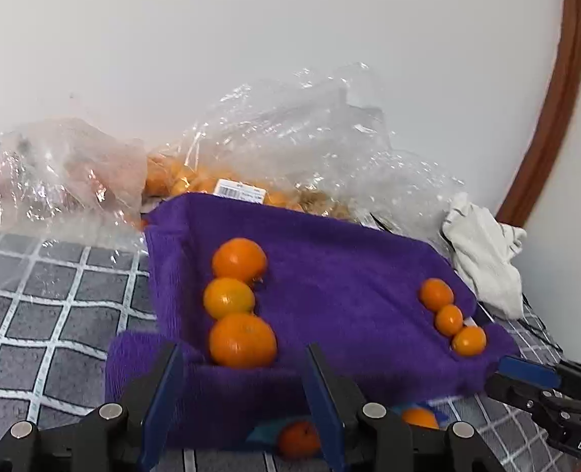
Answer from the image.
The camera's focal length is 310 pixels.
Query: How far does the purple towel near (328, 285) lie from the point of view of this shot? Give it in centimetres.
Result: Approximately 29.8cm.
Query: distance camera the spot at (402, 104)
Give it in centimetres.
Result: I'd say 45.4cm.
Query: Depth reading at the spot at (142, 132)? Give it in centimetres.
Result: 37.2cm from the camera.
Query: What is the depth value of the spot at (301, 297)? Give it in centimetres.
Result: The spot at (301, 297) sits about 26.7cm away.
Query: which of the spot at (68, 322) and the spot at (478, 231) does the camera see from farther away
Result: That would be the spot at (478, 231).
